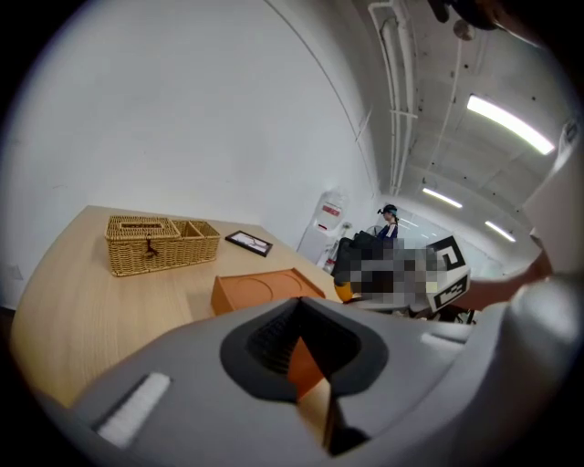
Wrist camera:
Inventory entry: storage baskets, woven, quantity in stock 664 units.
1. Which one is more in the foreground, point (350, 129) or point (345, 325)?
point (345, 325)
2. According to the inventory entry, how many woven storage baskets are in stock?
There are 664 units in stock.
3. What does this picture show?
A fisheye view past a gripper shows a wooden table with a wicker basket, a dark-framed item and an orange-brown tray, in a white room with ceiling lights.
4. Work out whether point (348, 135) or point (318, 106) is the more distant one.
point (348, 135)
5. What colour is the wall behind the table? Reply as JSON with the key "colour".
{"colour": "white"}
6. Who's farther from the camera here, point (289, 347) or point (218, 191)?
point (218, 191)
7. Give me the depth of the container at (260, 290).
roughly 28.0 cm
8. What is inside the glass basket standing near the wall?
The basket is wicker, not glass.
